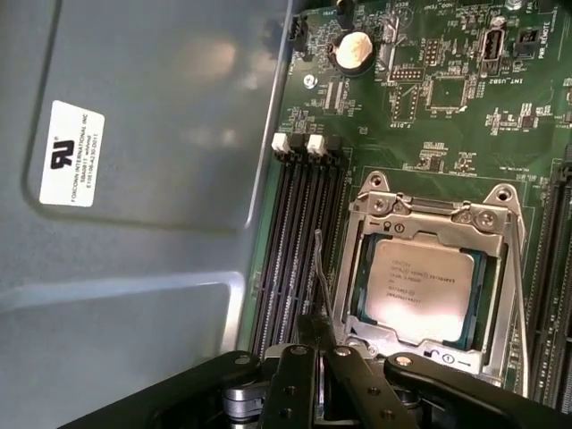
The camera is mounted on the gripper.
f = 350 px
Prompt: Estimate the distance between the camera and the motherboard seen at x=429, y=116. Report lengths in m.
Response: ~0.168 m

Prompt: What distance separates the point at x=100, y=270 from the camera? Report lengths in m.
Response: ~0.121 m

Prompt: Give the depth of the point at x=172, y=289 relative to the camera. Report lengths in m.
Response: ~0.156 m

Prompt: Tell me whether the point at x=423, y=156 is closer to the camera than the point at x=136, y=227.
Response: No

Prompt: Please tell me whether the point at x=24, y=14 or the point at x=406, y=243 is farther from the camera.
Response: The point at x=406, y=243

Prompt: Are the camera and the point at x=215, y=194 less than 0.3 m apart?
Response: Yes

